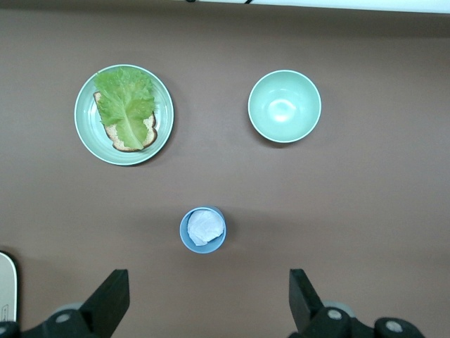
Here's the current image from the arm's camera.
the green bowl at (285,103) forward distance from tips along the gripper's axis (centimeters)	38.9
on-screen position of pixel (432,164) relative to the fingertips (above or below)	above
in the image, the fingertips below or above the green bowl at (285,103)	below
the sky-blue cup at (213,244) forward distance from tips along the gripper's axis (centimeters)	32.3
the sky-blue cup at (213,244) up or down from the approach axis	down
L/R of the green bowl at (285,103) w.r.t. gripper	right
